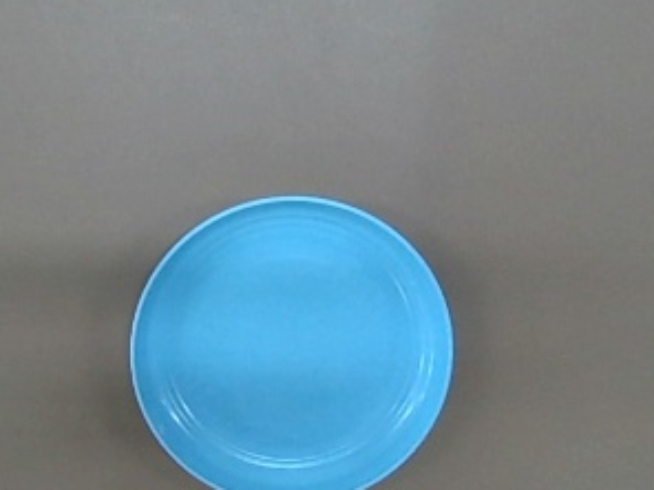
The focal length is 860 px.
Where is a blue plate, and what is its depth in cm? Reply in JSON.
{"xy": [294, 332], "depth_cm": 53.7}
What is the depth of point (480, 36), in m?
0.52
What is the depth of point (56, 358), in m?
0.54
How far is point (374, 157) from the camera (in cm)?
52.7
